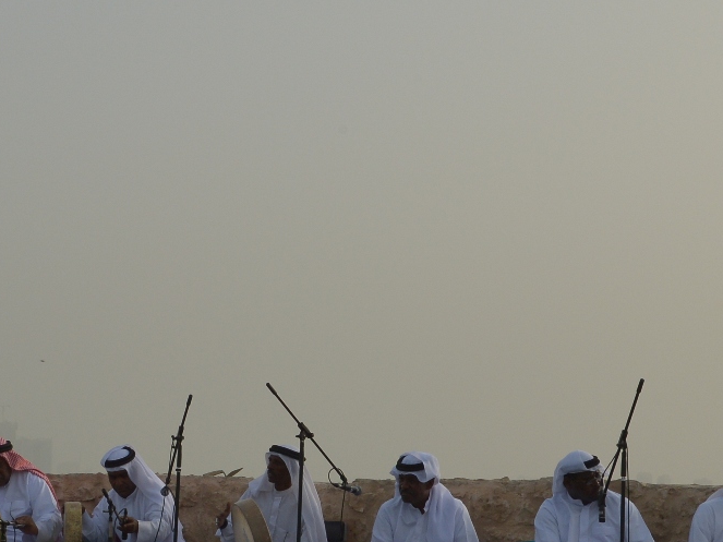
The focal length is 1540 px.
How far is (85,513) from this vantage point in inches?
450

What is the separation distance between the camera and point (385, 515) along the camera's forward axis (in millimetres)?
10736

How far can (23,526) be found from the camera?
11.0 meters

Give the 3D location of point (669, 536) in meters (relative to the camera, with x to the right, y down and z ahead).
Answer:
(2.18, 1.90, 11.20)

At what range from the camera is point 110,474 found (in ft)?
37.3

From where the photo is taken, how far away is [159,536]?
1152 centimetres

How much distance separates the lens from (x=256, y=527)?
10.3 metres

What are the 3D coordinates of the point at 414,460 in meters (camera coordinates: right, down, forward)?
(0.36, 1.29, 10.50)

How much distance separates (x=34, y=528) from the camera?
11.0 m

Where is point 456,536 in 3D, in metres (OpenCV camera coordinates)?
(0.63, 1.80, 10.47)

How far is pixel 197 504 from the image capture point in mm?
12537

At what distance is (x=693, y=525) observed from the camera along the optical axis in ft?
32.9
